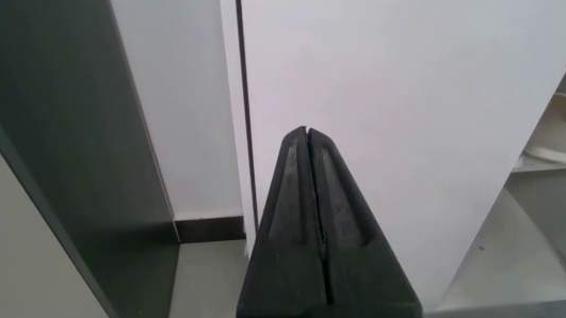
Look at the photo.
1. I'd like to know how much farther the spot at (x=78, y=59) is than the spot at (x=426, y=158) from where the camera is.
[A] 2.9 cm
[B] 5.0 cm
B
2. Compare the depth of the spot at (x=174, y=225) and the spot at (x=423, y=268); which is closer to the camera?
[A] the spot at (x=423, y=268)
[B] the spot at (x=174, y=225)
A
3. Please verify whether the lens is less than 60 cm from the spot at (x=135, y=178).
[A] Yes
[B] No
A
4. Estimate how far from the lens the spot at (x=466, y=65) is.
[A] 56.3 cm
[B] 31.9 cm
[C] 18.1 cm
C
